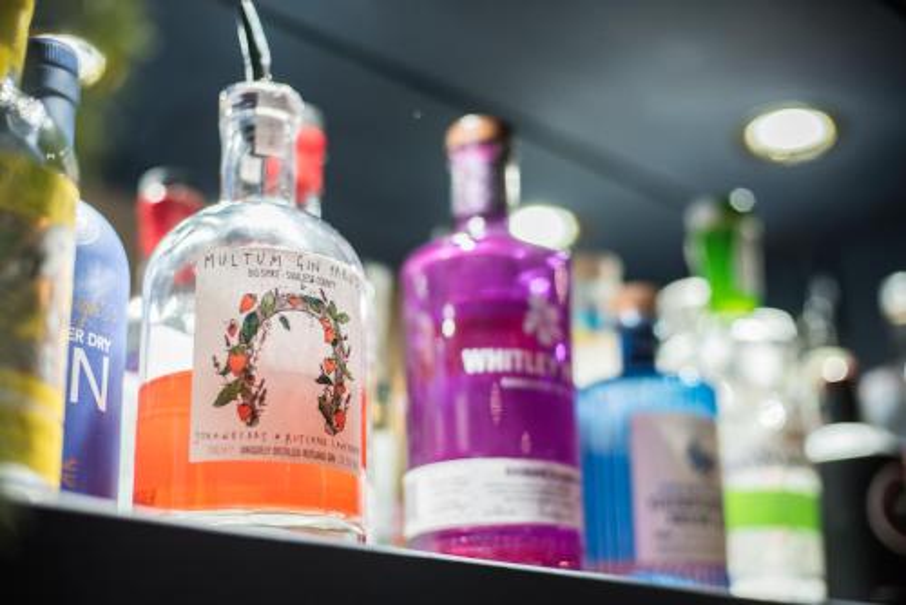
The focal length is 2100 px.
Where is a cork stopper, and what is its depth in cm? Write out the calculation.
Position in the image: (477, 131)
Opposite edges: (446, 136), (511, 129)
Size in the image = sqrt((511 - 446)^2 + (136 - 129)^2) = 65 px
True size: about 3.9 cm
Distance = focal length * true size / size in the image = 2100 * 3.9 / 65 = 126.0 cm
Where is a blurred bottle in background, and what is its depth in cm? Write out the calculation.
Position in the image: (87, 297)
Opposite edges: (58, 40), (106, 497)
Size in the image = sqrt((106 - 58)^2 + (497 - 40)^2) = 460 px
True size: about 23.3 cm
Distance = focal length * true size / size in the image = 2100 * 23.3 / 460 = 106.4 cm
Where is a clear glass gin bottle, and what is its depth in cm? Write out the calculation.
Position in the image: (254, 345)
Opposite edges: (254, 522), (258, 80)
Size in the image = sqrt((258 - 254)^2 + (522 - 80)^2) = 442 px
True size: about 21.9 cm
Distance = focal length * true size / size in the image = 2100 * 21.9 / 442 = 104.0 cm
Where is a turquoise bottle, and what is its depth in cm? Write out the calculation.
Position in the image: (651, 464)
Opposite edges: (629, 287), (665, 580)
Size in the image = sqrt((665 - 629)^2 + (580 - 287)^2) = 295 px
True size: about 18.2 cm
Distance = focal length * true size / size in the image = 2100 * 18.2 / 295 = 129.6 cm
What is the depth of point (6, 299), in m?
0.909
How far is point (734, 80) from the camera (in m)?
1.538
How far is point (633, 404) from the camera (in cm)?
131.4
